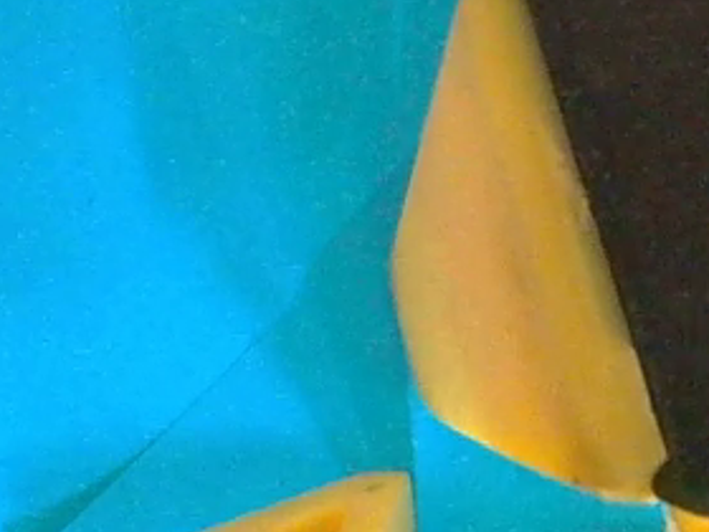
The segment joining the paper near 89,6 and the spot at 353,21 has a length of 0.034 m.
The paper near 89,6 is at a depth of 0.134 m.
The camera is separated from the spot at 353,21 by 0.139 m.
